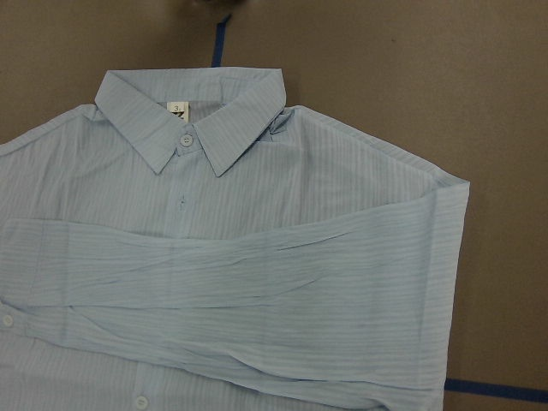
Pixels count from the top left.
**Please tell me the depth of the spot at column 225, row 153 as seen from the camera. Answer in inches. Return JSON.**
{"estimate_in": 15.9}

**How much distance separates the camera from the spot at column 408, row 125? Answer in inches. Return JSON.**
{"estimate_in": 15.1}

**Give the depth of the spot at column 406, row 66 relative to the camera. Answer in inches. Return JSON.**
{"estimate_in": 15.6}

